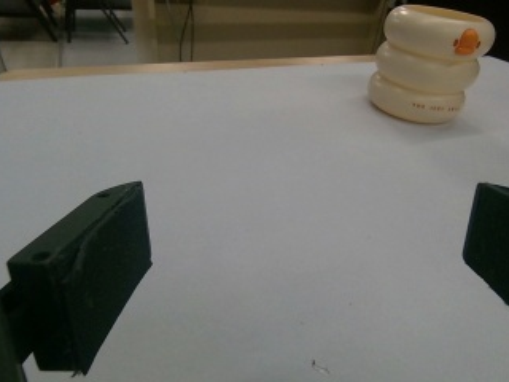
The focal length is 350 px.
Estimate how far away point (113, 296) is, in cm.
7.7
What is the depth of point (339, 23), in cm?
174.8
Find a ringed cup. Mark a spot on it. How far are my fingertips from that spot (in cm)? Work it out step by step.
Where the fingertips would meet: pixel (301, 210), depth ≈ 11.2 cm
Ringed cup: pixel (431, 64), depth ≈ 32.1 cm
Forward = object depth - fingertip depth = 32.1 - 11.2 = 20.9 cm
Right of the fingertips ≈ 14.2 cm
Down from the fingertips ≈ -12.4 cm
Straight-line distance = √(forward² + right² + down²) = √(20.9² + 14.2² + (-12.4)²) = 28.1 cm
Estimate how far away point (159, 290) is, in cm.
16.2
